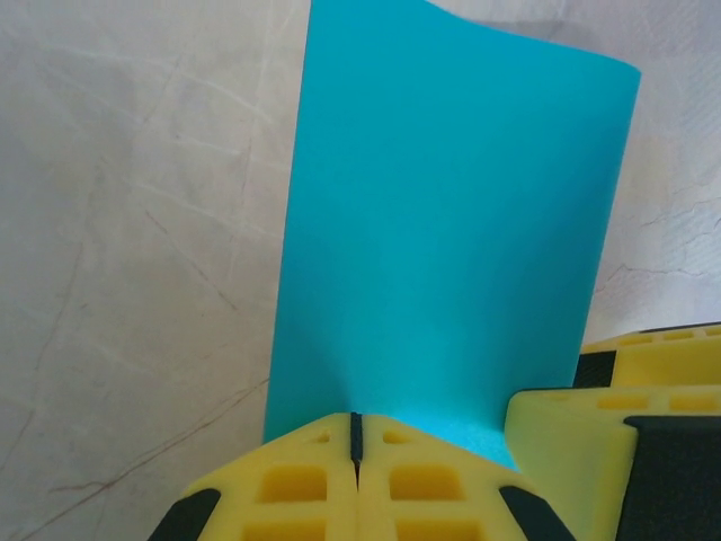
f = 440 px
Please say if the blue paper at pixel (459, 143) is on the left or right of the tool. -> right
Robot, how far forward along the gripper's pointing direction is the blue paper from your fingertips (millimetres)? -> 33
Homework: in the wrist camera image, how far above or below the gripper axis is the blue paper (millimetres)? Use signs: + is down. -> -55
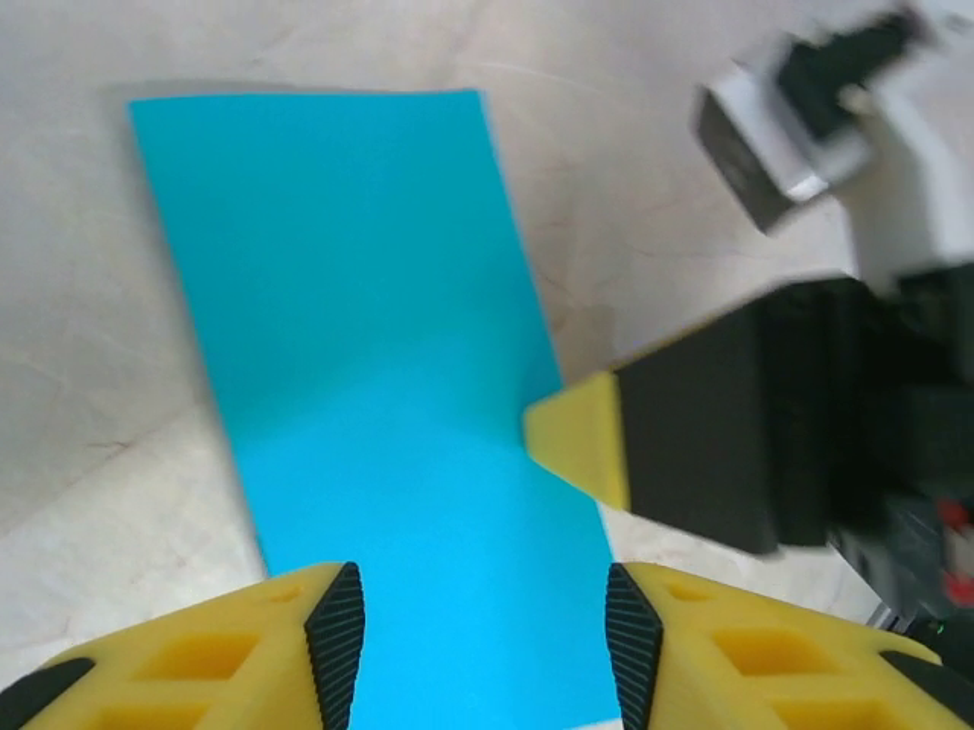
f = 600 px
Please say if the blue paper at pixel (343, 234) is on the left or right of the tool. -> left
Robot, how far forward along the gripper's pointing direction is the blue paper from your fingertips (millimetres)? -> 85
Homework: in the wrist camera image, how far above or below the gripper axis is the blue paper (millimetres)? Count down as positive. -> -36
